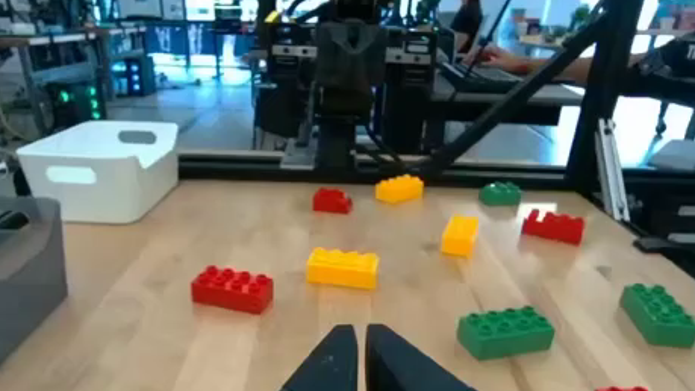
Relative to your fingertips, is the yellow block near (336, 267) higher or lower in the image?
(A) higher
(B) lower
A
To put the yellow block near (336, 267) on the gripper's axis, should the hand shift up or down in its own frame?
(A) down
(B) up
A
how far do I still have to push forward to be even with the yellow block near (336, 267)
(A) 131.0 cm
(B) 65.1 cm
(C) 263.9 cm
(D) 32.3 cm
D
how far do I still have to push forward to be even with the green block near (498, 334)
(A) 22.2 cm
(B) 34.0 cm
A
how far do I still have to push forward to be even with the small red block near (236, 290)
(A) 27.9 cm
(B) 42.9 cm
A
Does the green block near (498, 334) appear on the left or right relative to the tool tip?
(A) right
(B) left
A
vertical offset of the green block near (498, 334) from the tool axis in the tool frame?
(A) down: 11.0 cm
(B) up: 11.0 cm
A
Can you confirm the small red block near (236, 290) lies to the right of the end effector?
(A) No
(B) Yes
A
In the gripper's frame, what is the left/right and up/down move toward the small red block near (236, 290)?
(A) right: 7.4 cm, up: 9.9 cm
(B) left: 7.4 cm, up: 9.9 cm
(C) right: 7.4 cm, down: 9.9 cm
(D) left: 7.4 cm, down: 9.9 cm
D
